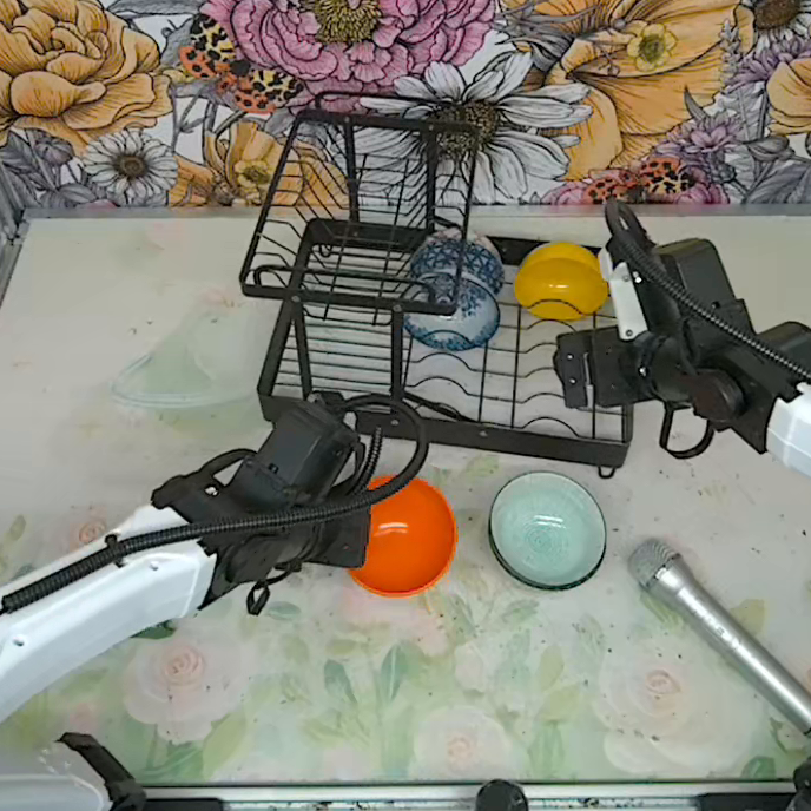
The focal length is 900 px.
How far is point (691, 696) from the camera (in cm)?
83.9
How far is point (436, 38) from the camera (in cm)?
107.3
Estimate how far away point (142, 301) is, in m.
1.15
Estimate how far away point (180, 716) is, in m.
0.83
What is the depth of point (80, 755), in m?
0.65
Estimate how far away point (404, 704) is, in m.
0.84
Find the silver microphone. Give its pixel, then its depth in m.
(657, 561), 0.879 m
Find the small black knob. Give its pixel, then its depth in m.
(500, 806), 0.686 m
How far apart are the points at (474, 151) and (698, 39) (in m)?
0.31
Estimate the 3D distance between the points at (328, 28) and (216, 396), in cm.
45.5
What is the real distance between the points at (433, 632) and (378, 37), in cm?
66.9
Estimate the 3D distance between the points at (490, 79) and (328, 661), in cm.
69.6
